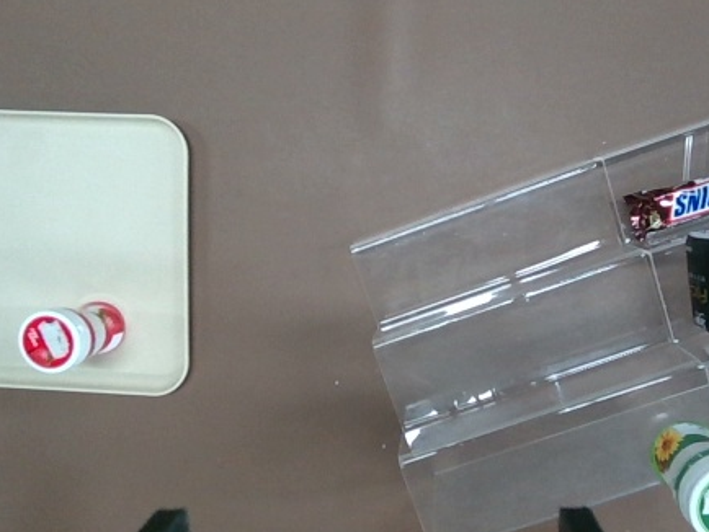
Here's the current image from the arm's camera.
Please give distance of the surface at <173, 477> from the surface at <492, 304>. (in meters) No need to be exact.
Answer: The real-world distance between the surface at <173, 477> and the surface at <492, 304> is approximately 0.35 m.
Who's farther from the camera here, the surface at <538, 508> or the surface at <379, 35>?
Answer: Of the pair the surface at <538, 508> and the surface at <379, 35>, the one farther out is the surface at <379, 35>.
Estimate the real-world distance between the surface at <440, 402> and the surface at <254, 226>. (in meters) No need to be exact.
Answer: A string stretched from the surface at <440, 402> to the surface at <254, 226> would measure 0.24 m.
Compute the depth of the surface at <173, 477> in camera coordinates. (in meters) No need to be exact.
Answer: The photo places the surface at <173, 477> at a depth of 0.64 m.
